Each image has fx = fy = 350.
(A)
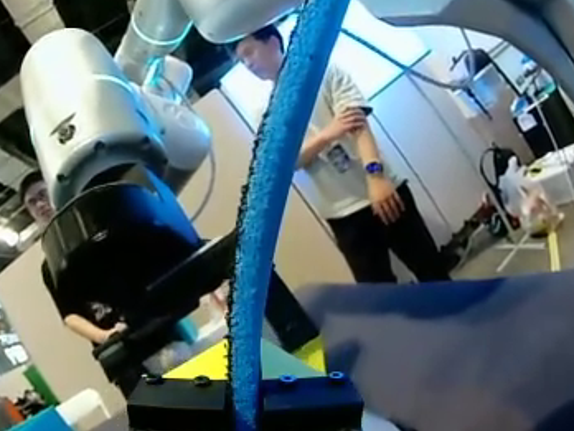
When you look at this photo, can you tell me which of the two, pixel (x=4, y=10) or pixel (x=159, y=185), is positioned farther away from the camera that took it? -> pixel (x=4, y=10)
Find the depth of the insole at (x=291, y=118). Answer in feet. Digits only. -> 0.2
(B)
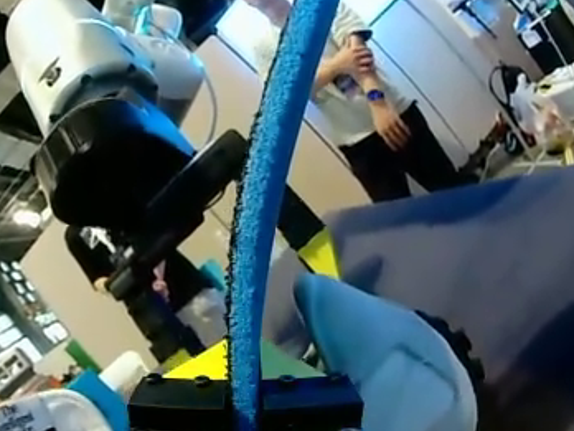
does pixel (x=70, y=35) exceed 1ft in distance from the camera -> no
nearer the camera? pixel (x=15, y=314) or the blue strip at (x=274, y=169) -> blue strip at (x=274, y=169)
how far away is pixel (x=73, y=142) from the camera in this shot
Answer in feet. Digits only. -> 0.4
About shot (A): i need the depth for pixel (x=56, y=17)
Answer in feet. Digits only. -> 12.2
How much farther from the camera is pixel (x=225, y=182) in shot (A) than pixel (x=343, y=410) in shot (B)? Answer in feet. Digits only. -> 6.6
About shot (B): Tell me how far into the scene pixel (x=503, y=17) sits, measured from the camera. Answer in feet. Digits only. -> 6.1
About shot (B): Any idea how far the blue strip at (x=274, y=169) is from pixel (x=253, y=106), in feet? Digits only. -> 6.8
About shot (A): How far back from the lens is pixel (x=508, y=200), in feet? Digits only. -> 6.3
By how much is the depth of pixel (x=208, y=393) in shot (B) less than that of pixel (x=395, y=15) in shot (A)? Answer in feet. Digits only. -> 1.3
